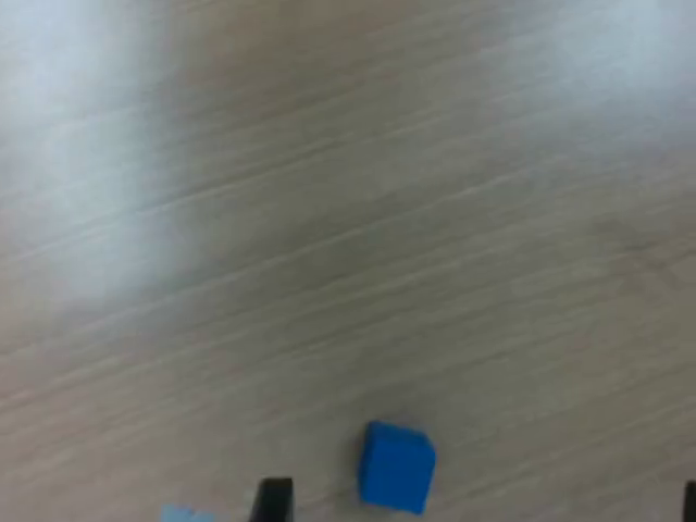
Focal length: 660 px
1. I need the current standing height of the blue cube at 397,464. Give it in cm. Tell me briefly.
The blue cube at 397,464 rises 2.8 cm from the work surface.
